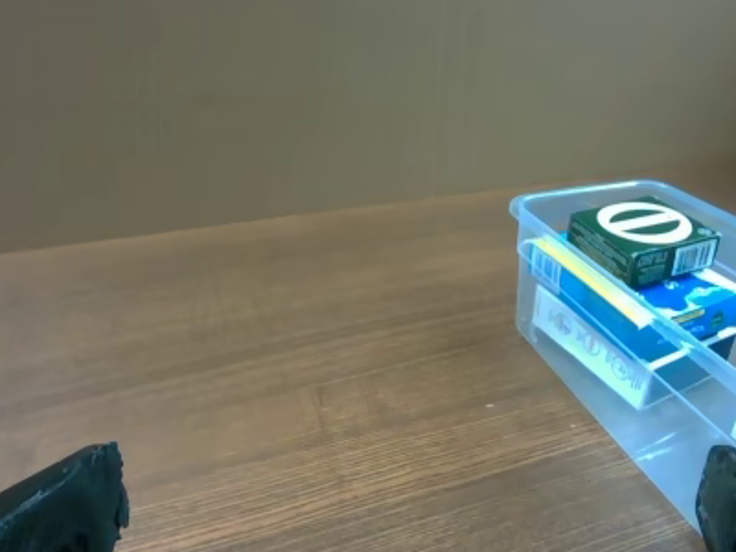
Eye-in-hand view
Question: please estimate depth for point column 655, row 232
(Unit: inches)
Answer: 13.5 in

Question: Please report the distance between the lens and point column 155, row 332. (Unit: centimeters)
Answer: 45.1 cm

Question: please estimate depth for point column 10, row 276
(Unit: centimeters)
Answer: 53.2 cm

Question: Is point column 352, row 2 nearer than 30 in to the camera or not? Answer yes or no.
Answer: Yes

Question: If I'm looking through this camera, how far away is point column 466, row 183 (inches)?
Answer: 26.2 in

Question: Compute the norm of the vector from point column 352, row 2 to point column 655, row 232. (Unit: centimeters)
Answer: 35.2 cm

